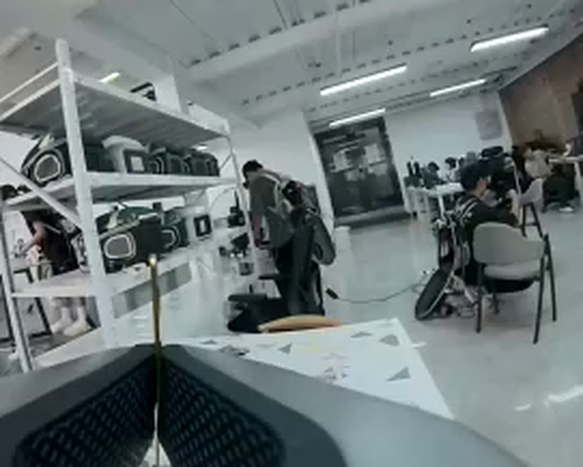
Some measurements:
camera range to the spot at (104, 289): 1.0 metres.
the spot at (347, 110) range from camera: 5.5 metres.
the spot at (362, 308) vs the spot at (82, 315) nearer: The spot at (82, 315).
